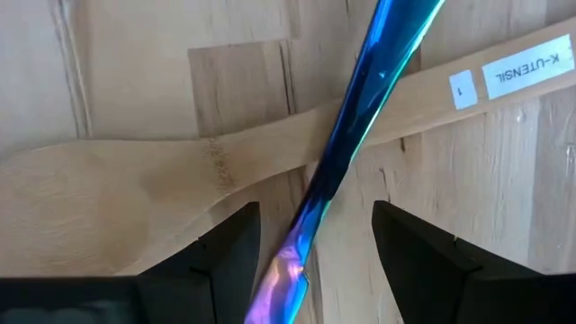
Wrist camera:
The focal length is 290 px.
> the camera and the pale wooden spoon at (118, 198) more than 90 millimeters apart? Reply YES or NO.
YES
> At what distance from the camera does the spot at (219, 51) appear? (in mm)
122
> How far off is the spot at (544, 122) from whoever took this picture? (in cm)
11.8
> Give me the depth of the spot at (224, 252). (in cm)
6.6
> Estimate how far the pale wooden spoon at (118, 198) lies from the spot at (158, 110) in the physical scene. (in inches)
1.8
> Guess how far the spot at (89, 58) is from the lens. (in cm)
12.8
